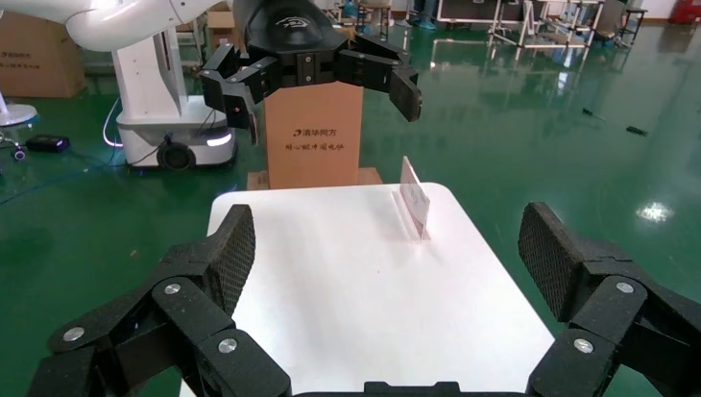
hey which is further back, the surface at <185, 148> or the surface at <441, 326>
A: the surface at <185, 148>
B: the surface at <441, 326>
A

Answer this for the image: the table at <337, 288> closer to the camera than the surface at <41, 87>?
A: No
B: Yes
B

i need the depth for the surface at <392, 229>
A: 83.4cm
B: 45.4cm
A

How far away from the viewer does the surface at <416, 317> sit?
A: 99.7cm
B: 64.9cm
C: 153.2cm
B

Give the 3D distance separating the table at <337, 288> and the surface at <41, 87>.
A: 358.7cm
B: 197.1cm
A

